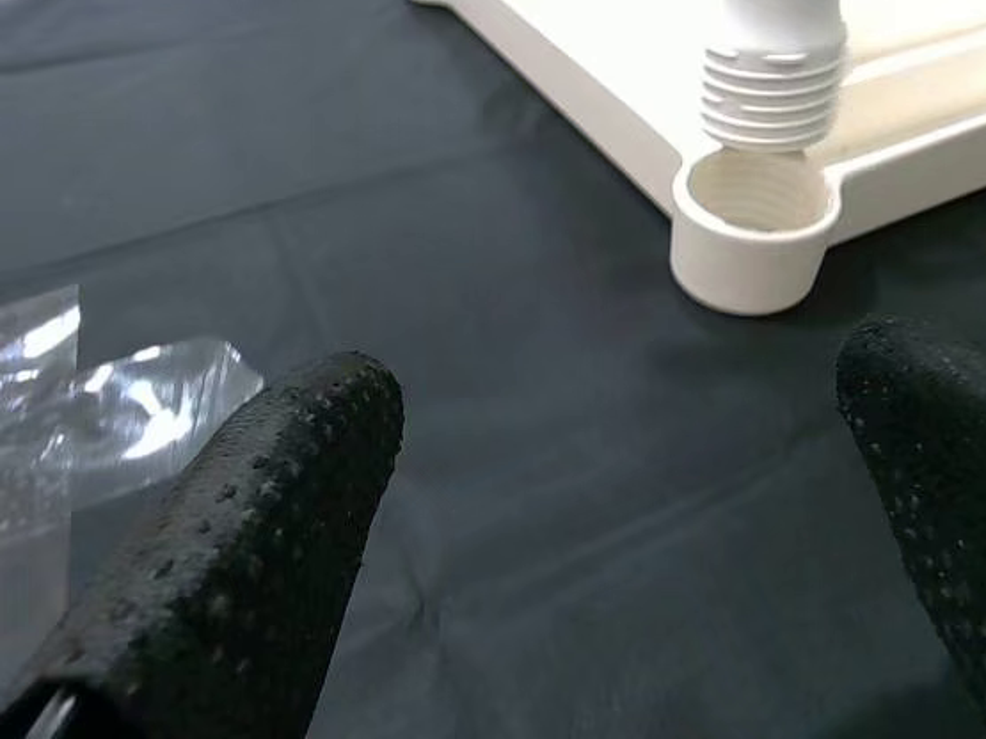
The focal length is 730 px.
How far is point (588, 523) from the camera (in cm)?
18.5
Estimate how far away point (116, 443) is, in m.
0.207
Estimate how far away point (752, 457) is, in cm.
19.7
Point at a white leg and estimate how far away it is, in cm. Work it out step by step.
Location: (771, 82)
Endpoints: (723, 12), (842, 21)
Size in pixels = √((842 − 723)² + (21 − 12)²) = 119 px
Physical size ≈ 3.5 cm
Distance = focal length × physical size ÷ size in pixels = 730 × 3.5 ÷ 119 = 21.5 cm
